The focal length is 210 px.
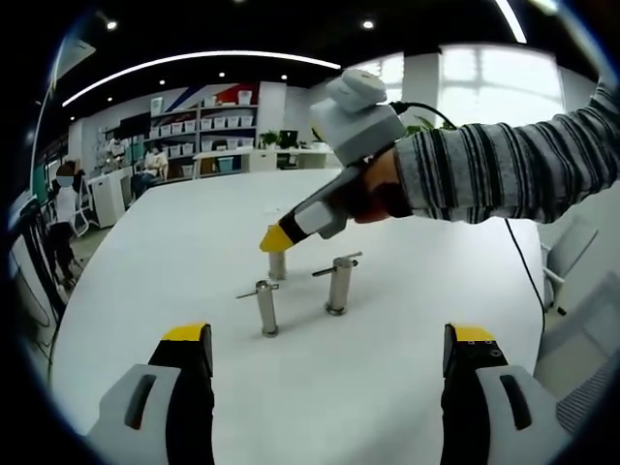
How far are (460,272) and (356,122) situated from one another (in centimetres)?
31.6

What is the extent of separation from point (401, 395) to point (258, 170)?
2925 millimetres

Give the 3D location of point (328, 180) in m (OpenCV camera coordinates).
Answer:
(0.026, -0.253, 0.891)

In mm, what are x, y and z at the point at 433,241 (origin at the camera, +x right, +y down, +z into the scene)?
(246, 9, 413)

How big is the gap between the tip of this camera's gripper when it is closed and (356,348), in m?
0.086

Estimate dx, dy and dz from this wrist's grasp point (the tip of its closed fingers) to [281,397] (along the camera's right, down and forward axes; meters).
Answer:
(-0.037, 0.072, 0.012)

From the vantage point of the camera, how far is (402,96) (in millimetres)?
2389

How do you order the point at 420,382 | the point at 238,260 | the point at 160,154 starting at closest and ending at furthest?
1. the point at 420,382
2. the point at 238,260
3. the point at 160,154

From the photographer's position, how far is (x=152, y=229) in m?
0.356

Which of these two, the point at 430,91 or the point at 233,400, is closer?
the point at 233,400

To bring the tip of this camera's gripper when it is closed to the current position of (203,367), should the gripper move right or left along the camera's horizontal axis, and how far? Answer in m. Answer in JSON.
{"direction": "left", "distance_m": 0.055}

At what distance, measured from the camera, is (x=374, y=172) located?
0.159 meters

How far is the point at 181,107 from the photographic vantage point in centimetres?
346.0

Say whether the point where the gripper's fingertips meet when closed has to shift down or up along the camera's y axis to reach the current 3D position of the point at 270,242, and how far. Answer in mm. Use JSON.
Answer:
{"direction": "up", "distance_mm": 53}

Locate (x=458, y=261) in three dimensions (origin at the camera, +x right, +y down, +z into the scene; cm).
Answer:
(27.1, 4.7, 34.5)

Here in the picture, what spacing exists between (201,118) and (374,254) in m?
5.344

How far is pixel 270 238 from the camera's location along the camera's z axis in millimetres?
204

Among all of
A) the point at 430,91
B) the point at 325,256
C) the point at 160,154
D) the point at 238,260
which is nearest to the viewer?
the point at 238,260

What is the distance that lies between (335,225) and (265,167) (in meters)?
2.805

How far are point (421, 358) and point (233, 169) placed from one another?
4.896m

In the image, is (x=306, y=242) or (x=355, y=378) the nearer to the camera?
(x=355, y=378)

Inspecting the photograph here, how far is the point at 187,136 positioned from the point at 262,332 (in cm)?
537.3

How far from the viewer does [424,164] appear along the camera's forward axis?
5.33 inches

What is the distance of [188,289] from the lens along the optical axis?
0.224m

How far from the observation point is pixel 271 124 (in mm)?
4649

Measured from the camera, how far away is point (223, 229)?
387mm
